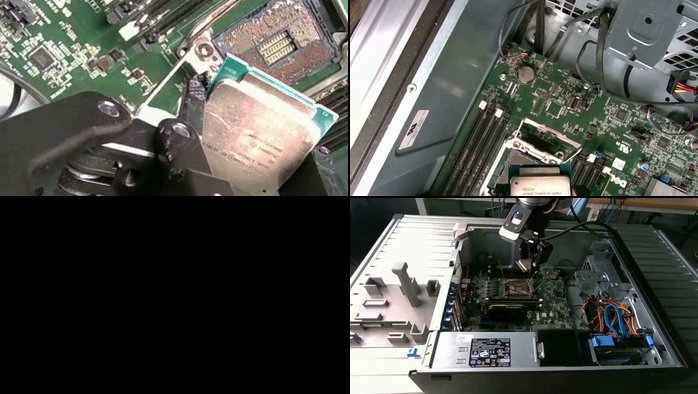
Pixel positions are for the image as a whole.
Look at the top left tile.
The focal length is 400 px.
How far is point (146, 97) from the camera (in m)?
0.252
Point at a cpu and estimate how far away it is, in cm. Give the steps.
Pixel: (250, 125)
Opposite edges: (205, 108), (300, 163)
Span in pixels = √((300 - 205)² + (163 - 108)²) = 110 px
True span ≈ 4.0 cm
Depth = focal length × true span / span in pixels = 400 × 4.0 / 110 = 14.5 cm
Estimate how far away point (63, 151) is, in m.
0.087
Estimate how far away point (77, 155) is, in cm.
9.4
